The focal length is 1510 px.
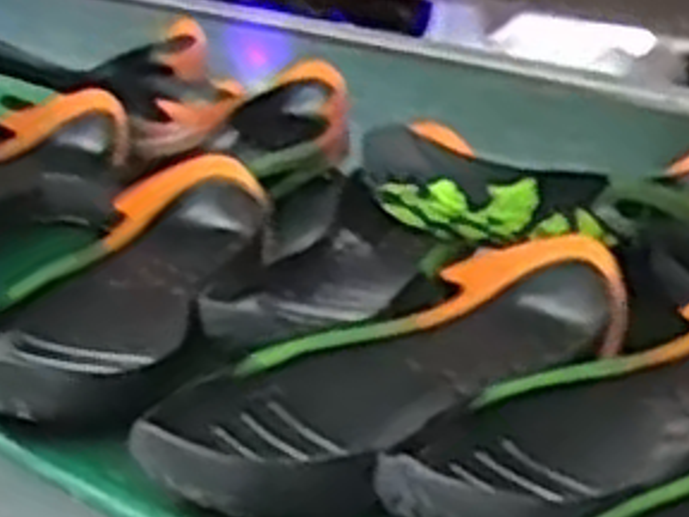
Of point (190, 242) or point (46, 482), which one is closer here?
point (46, 482)

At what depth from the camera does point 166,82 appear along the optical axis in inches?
39.35

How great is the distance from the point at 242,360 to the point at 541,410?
122 mm

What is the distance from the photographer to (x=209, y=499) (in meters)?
0.529

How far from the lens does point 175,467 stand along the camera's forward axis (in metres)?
0.524

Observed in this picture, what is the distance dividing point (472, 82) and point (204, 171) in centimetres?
45.6

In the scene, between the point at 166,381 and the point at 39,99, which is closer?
the point at 166,381

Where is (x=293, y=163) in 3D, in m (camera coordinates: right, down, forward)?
(-0.030, -0.055, 0.899)

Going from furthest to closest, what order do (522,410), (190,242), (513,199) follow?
(190,242)
(513,199)
(522,410)

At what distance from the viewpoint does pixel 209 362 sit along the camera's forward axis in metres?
0.612

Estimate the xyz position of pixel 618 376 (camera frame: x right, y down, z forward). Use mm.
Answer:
(111, 48, 611)

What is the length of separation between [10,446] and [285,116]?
0.416m

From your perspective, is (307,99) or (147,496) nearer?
(147,496)

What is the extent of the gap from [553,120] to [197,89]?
0.346m

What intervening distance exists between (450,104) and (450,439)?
0.659m

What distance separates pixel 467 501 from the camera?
485mm

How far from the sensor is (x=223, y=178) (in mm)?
780

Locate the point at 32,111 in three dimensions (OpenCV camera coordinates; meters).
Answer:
(-0.185, -0.087, 0.901)

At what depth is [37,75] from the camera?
912mm

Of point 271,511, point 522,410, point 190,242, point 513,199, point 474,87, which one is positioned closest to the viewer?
point 271,511

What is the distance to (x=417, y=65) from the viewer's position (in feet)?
3.851

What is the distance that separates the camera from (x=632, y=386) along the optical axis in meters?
0.609

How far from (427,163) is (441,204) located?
0.020 meters
